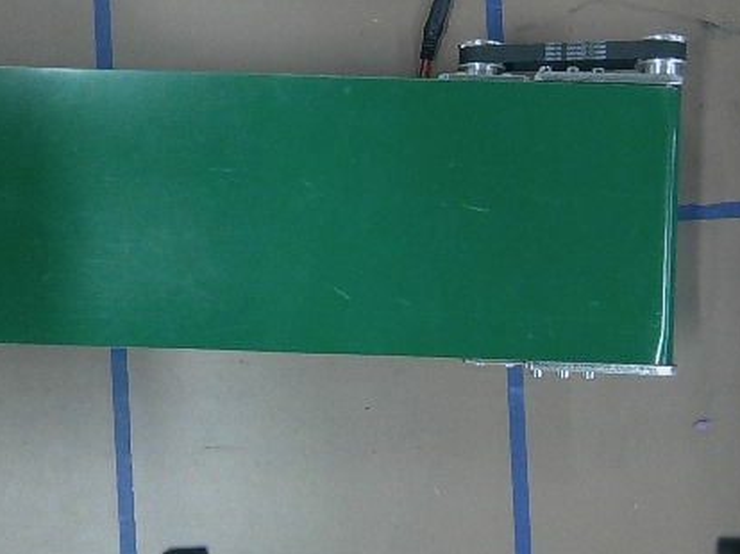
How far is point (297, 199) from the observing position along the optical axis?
0.45 metres

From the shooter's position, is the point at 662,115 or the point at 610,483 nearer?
the point at 662,115

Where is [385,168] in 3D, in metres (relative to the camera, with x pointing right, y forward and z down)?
(0.008, 0.446, -0.059)

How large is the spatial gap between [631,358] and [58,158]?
330mm

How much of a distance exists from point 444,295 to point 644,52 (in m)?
0.17

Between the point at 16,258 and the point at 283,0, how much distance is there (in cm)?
21.9

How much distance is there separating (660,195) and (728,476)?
7.61 inches

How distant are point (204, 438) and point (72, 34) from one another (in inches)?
10.45

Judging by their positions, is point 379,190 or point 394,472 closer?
point 379,190

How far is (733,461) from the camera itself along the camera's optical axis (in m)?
0.51

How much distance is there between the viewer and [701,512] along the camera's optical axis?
1.677 ft

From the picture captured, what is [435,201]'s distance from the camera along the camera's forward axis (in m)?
0.45

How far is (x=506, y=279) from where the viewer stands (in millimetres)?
445

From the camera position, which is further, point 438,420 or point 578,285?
point 438,420

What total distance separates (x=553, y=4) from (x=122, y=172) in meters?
0.28

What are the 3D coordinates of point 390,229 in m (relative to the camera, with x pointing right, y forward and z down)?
(0.011, 0.447, -0.026)

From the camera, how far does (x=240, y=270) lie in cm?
45.2

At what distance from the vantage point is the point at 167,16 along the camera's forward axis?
1.689 feet

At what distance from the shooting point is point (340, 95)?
0.45m

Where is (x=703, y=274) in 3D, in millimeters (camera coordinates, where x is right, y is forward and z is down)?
(207, 506, -2)

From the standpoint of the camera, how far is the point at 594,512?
1.686 feet
